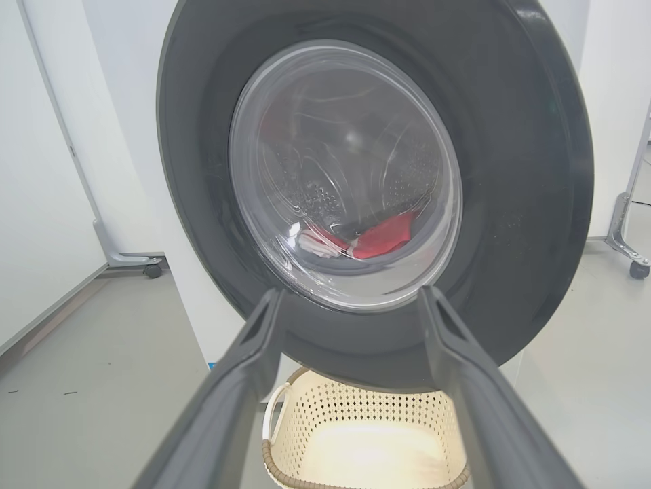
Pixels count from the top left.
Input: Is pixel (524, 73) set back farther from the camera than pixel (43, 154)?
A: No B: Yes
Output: A
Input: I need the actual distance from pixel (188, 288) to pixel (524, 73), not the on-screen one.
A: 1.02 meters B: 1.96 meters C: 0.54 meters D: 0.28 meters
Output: C
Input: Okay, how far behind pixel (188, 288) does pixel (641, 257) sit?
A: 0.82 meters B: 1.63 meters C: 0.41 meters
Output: C
